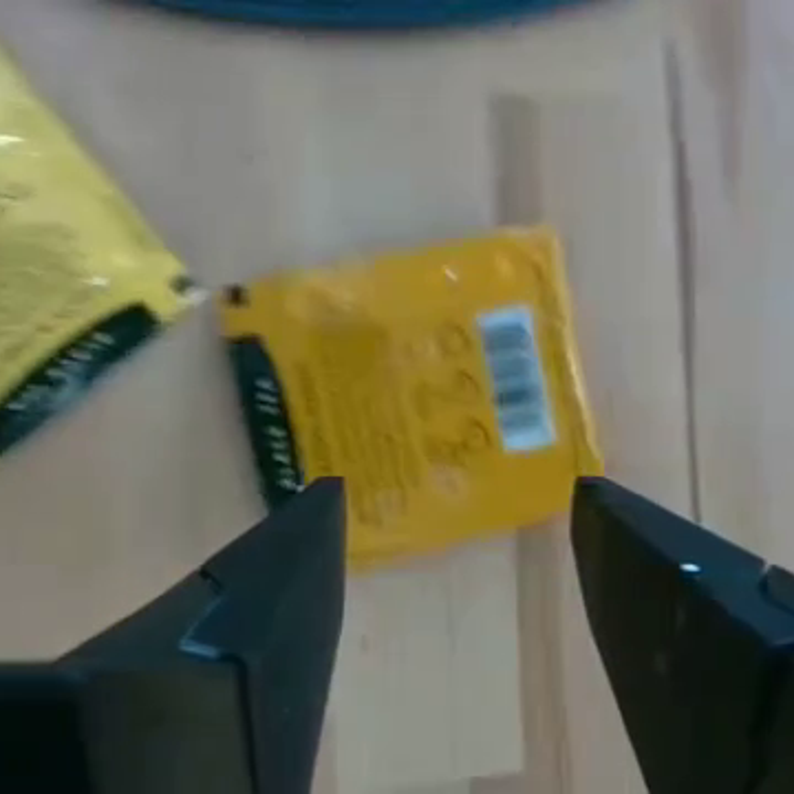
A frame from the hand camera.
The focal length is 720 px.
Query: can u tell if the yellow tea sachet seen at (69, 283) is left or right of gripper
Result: left
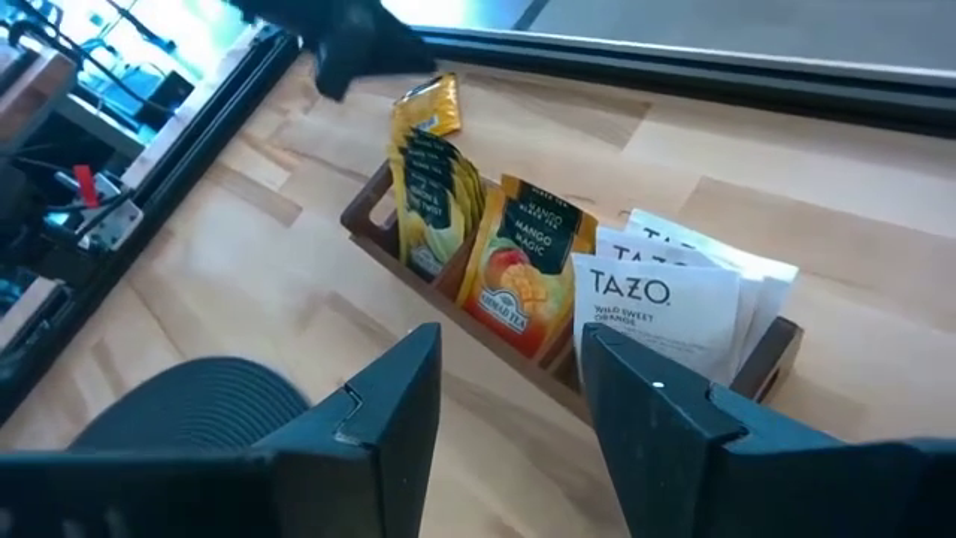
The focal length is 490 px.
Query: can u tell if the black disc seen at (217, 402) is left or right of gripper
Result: left
